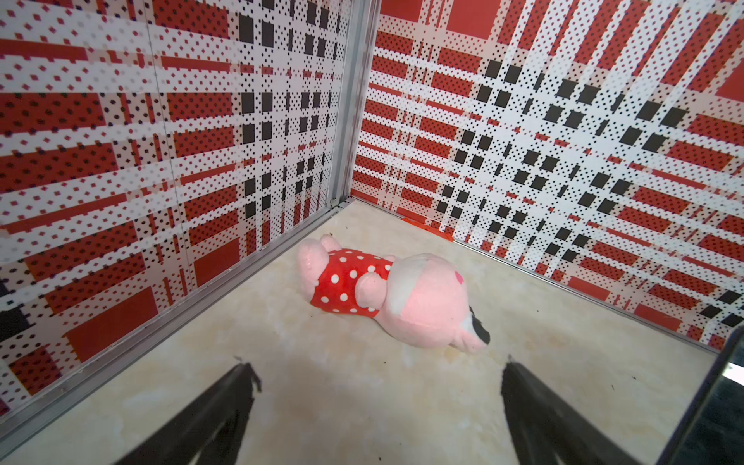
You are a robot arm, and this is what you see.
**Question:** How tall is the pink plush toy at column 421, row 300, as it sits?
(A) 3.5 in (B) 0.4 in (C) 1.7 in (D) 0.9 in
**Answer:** (A) 3.5 in

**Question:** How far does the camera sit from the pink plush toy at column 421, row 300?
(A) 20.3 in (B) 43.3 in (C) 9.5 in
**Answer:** (C) 9.5 in

